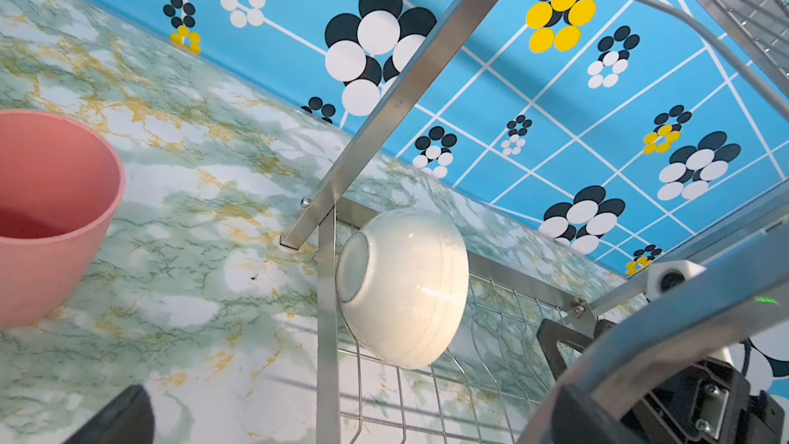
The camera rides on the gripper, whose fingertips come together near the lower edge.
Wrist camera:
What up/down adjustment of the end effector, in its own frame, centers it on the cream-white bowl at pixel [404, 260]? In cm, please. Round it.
11 centimeters down
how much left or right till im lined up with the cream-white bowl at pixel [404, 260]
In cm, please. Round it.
5 centimeters right
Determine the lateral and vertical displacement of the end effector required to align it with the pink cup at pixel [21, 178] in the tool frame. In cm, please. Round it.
19 centimeters left and 2 centimeters down
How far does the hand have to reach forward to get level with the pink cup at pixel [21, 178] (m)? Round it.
about 0.15 meters
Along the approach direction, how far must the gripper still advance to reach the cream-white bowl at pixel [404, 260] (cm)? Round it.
about 19 centimeters
